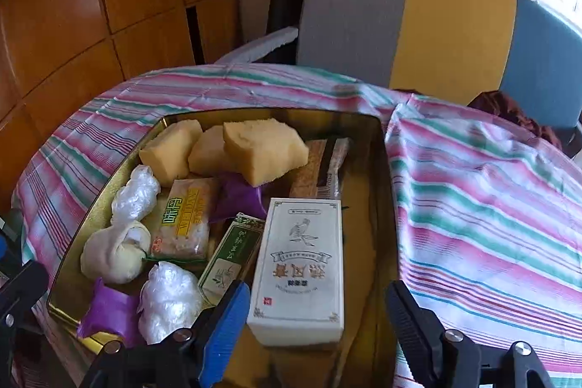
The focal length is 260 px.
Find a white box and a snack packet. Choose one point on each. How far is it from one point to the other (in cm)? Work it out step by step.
White box: pixel (302, 270), depth ≈ 14.8 cm
Snack packet: pixel (183, 224), depth ≈ 20.7 cm
Difference across the image ≈ 11.3 cm
Depth difference = 20.7 − 14.8 = 5.9 cm
Total distance = √(difference across the image² + depth difference²) = √(11.3² + 5.9²) = 12.7 cm
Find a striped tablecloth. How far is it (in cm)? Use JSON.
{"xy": [511, 215], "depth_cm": 25.1}
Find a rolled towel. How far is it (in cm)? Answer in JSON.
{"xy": [114, 251], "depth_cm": 16.0}
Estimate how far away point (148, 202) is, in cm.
22.5
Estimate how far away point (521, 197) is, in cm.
27.1
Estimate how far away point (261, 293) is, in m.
0.137
